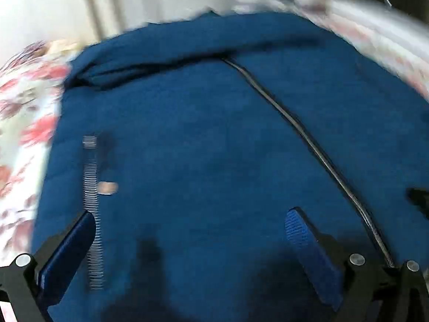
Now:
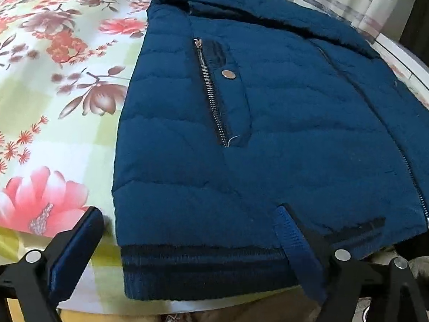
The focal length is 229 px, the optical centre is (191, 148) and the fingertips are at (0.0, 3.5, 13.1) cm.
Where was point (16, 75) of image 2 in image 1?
out of view
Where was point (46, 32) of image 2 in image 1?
out of view
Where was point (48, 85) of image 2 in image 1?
out of view
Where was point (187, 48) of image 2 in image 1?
[78, 157]
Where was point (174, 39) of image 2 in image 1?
[69, 148]
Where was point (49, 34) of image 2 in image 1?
out of view
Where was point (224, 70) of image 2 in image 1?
[102, 183]
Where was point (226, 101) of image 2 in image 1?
[100, 232]
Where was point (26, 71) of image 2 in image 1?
out of view
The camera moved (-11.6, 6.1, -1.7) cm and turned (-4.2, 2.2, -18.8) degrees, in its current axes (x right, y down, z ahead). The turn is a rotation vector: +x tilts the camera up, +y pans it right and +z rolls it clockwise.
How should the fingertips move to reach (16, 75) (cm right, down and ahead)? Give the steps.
Same point in image 1: out of view, so can't triangulate
Depth ≈ 16.2 cm
Right of the camera ≈ -16.6 cm
Down from the camera ≈ -6.9 cm
Offset = (right, down, depth) - fingertips = (-16.6, -6.9, 16.2) - (0.0, 3.5, 13.1) = (-16.6, -10.4, 3.1) cm
Is that point where the fingertips would close? no
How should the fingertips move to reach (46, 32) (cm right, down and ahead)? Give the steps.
Same point in image 1: out of view, so can't triangulate
Depth ≈ 21.2 cm
Right of the camera ≈ -17.7 cm
Down from the camera ≈ -14.2 cm
Offset = (right, down, depth) - fingertips = (-17.7, -14.2, 21.2) - (0.0, 3.5, 13.1) = (-17.7, -17.7, 8.1) cm
Is that point where the fingertips would close? no
